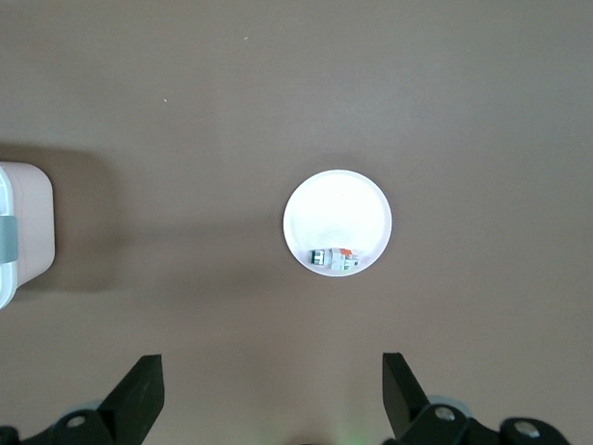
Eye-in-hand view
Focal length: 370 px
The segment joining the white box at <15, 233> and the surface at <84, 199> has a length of 14.9 centimetres.
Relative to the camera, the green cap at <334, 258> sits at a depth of 62.8 centimetres.
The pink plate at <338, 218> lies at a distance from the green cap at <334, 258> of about 7.2 centimetres.
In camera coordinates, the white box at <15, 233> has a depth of 51.1 centimetres.
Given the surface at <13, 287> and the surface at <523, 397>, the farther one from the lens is the surface at <523, 397>.
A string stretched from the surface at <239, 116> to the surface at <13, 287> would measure 42.2 centimetres.
